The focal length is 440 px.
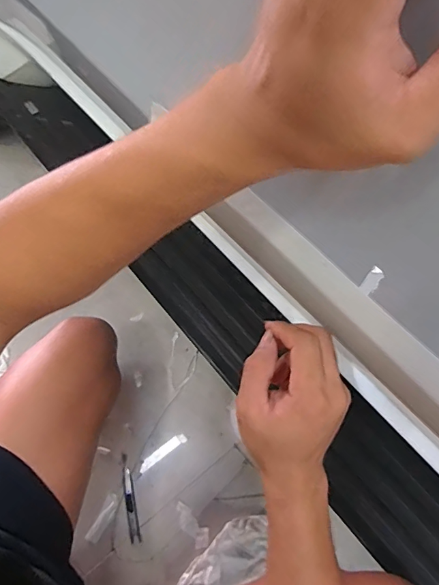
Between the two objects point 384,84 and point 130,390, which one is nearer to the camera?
point 384,84

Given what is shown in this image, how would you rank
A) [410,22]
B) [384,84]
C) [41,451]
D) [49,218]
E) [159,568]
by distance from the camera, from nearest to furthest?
[384,84] → [410,22] → [49,218] → [41,451] → [159,568]

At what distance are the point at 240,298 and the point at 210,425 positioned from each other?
0.406 m

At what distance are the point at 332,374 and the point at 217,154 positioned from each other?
194mm

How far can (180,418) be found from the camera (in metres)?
0.921

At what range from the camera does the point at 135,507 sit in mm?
827

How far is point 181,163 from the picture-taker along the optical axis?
8.72 inches

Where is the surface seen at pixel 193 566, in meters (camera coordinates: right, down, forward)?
(-0.045, 0.486, 0.761)

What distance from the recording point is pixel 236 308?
609 mm

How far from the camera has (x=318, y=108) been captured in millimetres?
157

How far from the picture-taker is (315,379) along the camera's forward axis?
1.030 feet

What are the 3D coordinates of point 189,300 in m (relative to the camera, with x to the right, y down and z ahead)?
(-0.041, 0.012, 0.611)

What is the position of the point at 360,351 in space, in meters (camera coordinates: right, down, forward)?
(0.153, 0.065, 0.473)

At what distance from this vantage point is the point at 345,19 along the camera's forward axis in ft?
0.422

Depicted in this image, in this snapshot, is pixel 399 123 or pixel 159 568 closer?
pixel 399 123

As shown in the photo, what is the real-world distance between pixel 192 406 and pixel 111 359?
258 millimetres

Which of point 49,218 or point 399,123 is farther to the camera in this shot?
point 49,218

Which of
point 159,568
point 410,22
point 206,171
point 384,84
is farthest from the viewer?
point 159,568

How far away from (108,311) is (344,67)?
3.118ft

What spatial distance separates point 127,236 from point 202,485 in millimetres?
722

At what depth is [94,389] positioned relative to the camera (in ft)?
2.182

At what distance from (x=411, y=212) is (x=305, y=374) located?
54.2 cm

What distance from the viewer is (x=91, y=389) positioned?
2.155 ft
